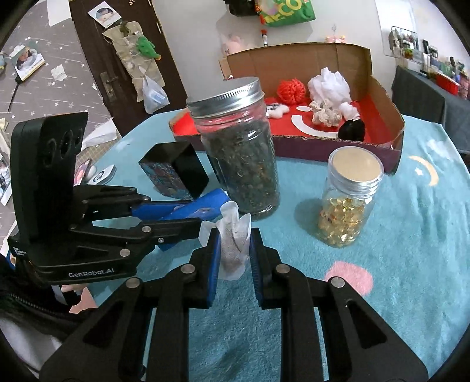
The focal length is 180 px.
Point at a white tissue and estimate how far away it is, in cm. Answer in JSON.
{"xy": [234, 230], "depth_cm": 11.9}
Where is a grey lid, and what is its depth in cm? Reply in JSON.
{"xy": [234, 94], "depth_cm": 10.1}
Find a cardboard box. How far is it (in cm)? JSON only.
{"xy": [301, 61], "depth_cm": 32.2}
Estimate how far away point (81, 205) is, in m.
0.12
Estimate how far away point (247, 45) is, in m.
1.04
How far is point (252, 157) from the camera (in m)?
0.14
